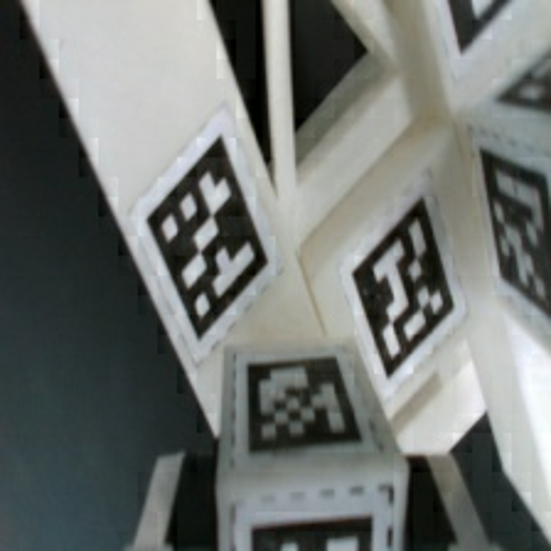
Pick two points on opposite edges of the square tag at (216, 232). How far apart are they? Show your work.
Physical size ≈ 2.6 cm
Edges: (150, 256), (264, 216)
Apparent size = sqrt((264 - 150)^2 + (256 - 216)^2) = 121 px
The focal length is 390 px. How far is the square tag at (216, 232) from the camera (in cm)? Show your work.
Depth = focal length * physical size / apparent size = 390 * 2.6 / 121 = 8.4 cm
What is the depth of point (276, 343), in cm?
9.4
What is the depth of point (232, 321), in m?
0.093
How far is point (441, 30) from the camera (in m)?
0.086
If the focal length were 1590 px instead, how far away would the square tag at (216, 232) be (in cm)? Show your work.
Depth = focal length * physical size / apparent size = 1590 * 2.6 / 121 = 34.2 cm
